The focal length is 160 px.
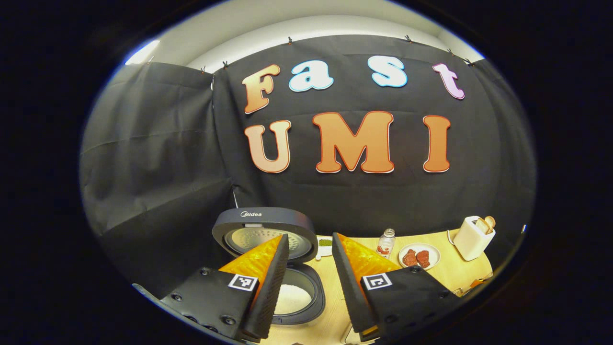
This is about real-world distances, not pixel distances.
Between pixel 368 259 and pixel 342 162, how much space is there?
24.80 inches

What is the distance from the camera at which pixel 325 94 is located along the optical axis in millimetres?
639

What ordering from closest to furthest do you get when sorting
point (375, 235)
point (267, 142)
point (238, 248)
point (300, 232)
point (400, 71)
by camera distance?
point (300, 232)
point (238, 248)
point (400, 71)
point (375, 235)
point (267, 142)

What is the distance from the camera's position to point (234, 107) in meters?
0.899

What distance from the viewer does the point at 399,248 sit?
52.5cm

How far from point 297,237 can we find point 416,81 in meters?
0.869

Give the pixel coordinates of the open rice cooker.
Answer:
(297,297)

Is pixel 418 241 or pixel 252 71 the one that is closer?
pixel 418 241

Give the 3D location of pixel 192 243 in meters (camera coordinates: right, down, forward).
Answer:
(-0.662, 0.457, 0.616)

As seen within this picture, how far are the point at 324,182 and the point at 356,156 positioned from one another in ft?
0.714

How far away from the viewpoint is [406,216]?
0.604 m

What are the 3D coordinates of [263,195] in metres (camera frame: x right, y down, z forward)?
(-0.294, 0.170, 1.003)

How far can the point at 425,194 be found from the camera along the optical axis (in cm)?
55.0

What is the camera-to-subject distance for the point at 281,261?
0.108 metres

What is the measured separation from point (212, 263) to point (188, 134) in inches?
38.17

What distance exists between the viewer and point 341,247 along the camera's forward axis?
0.374 ft

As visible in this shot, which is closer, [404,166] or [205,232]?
[404,166]

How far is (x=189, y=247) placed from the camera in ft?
1.928
